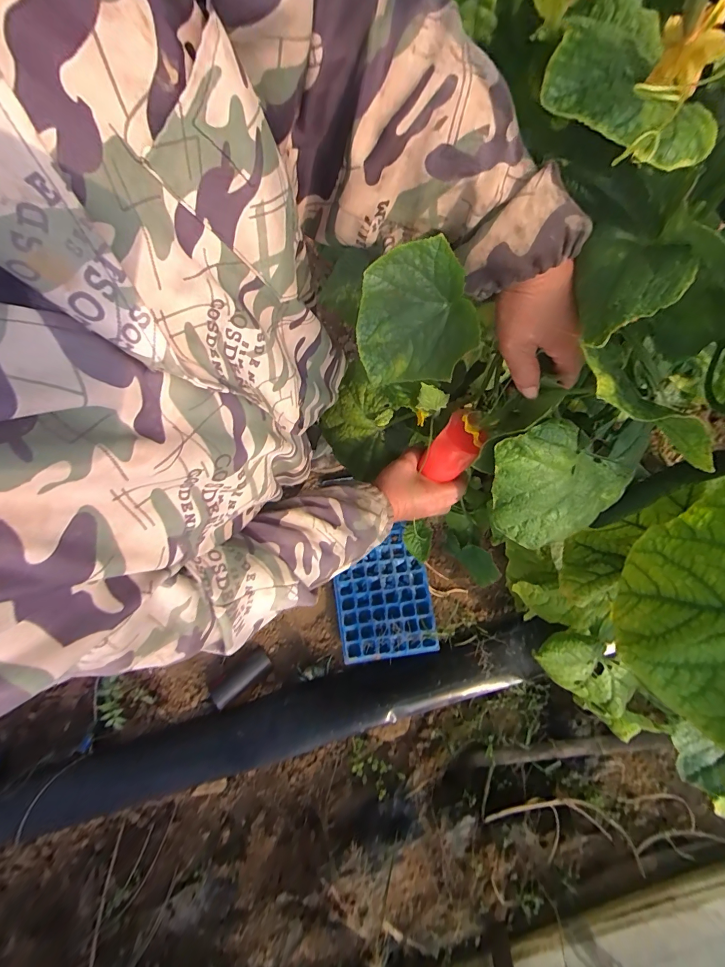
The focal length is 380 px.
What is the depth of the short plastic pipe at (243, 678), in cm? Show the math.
Edge pixels: (211, 703), (266, 653)
True span ≈ 21.3 cm
Apparent span = √((266 - 211)² + (703 - 653)²) = 74 px
Depth = focal length × true span / apparent span = 380 × 21.3 / 74 = 109.4 cm
